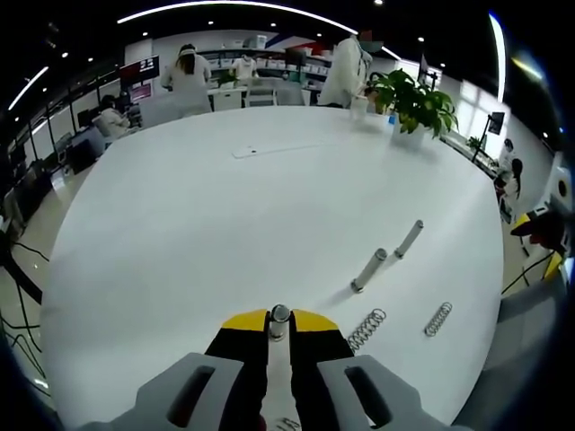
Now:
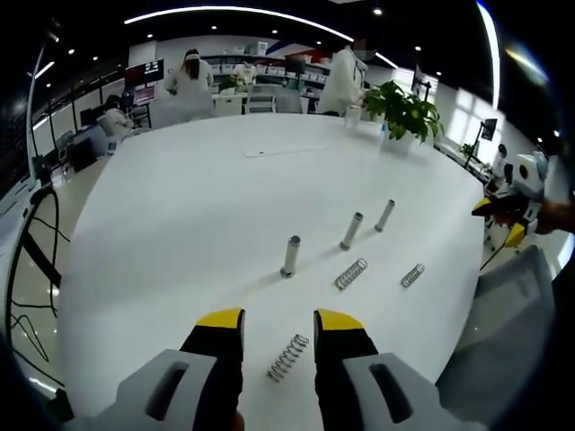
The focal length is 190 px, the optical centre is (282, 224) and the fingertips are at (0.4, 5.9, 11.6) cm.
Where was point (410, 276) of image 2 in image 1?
[435, 320]
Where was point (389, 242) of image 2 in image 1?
[412, 274]
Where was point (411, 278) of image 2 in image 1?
[437, 324]
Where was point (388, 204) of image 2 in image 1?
[415, 226]
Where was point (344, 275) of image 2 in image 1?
[359, 330]
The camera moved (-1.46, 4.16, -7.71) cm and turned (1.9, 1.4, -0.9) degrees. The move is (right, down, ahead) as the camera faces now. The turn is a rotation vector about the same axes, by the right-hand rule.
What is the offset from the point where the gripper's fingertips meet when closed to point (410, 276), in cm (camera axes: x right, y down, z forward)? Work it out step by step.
Match in image 1: (435, 320)
Lens distortion: too large to triangulate
Estimated depth ≈ 21.6 cm
Right of the camera ≈ 17.8 cm
Down from the camera ≈ 7.3 cm
Offset = (right, down, depth) - fingertips = (17.8, 7.3, 21.6) - (0.4, 5.9, 11.6) = (17.4, 1.4, 10.0) cm
Between the fingers? no
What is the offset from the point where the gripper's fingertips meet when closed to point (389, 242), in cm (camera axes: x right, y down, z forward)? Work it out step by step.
Match in image 1: (412, 274)
Lens distortion: too large to triangulate
Estimated depth ≈ 27.3 cm
Right of the camera ≈ 17.3 cm
Down from the camera ≈ 3.0 cm
Offset = (right, down, depth) - fingertips = (17.3, 3.0, 27.3) - (0.4, 5.9, 11.6) = (16.9, -2.9, 15.7) cm
Between the fingers? no
